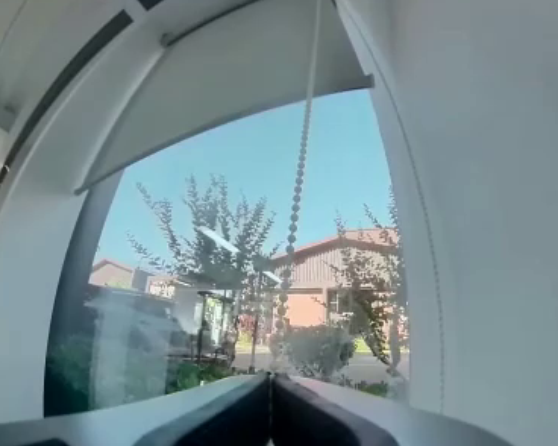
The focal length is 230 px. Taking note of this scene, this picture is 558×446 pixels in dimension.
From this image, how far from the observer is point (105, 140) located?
1.913ft

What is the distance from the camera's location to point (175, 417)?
55 millimetres

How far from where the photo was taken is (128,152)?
466 mm

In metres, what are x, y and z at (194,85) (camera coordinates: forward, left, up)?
(0.496, 0.194, 0.328)

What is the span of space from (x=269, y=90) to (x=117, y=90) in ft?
2.114

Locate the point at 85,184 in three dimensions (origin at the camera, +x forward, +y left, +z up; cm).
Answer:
(50.3, 50.6, 12.0)

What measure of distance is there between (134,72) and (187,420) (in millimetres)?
1056

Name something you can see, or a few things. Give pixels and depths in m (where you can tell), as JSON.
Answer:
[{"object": "chain", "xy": [294, 213]}, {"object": "roller blind", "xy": [231, 82], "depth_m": 0.438}]

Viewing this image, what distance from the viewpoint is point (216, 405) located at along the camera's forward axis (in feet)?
0.212

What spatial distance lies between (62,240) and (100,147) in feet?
0.957

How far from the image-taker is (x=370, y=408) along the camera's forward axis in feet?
0.204

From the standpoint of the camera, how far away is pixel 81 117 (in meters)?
0.536

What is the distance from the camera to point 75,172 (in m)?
0.514

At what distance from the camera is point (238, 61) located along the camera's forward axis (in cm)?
47.9
